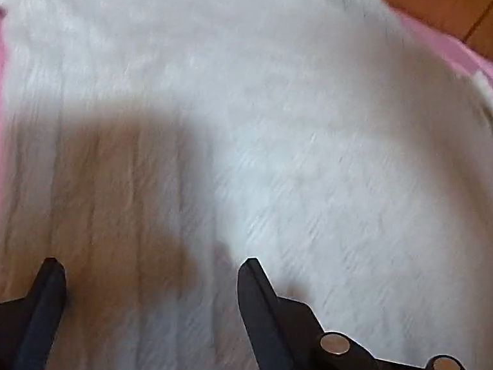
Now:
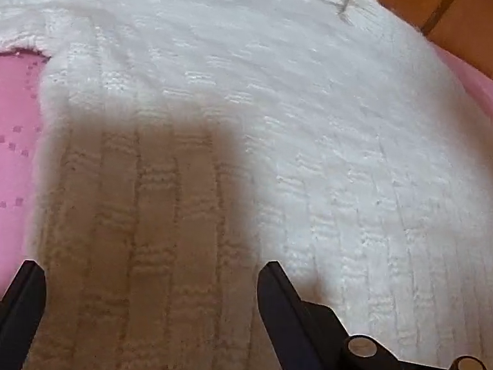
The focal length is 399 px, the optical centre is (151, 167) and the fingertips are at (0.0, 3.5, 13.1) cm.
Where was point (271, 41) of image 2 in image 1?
out of view
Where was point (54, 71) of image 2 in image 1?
[14, 18]
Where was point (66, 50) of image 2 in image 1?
[23, 0]
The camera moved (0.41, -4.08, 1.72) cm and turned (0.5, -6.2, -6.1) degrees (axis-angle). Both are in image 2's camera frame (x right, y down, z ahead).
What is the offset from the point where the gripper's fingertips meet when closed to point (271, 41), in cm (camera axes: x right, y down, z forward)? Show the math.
Same point in image 1: out of view, so can't triangulate
Estimated depth ≈ 26.5 cm
Right of the camera ≈ 8.6 cm
Down from the camera ≈ -9.0 cm
Offset = (right, down, depth) − fingertips = (8.6, -9.0, 26.5) − (0.0, 3.5, 13.1) = (8.6, -12.5, 13.4) cm
If I closed now, would that point be between the fingertips? no
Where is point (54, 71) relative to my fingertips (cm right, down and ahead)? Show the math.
Same point in image 1: (14, 18)
Lens distortion: too large to triangulate
Estimated depth ≈ 19.7 cm
Right of the camera ≈ -5.0 cm
Down from the camera ≈ -5.0 cm
Offset = (right, down, depth) − fingertips = (-5.0, -5.0, 19.7) − (0.0, 3.5, 13.1) = (-5.0, -8.5, 6.6) cm
If I closed now, would that point be between the fingertips? no
